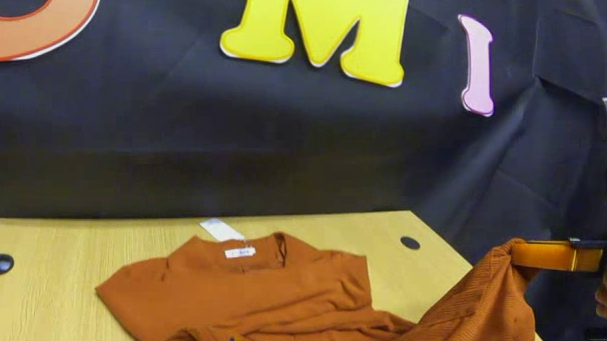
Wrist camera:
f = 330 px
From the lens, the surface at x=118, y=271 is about 36.2 cm away.
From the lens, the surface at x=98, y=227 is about 46.7 cm away.
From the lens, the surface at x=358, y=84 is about 55.3 cm away.
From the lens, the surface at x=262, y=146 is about 53.7 cm away.
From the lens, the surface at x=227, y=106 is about 46.9 cm away.
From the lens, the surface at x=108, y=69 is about 35.9 cm away.
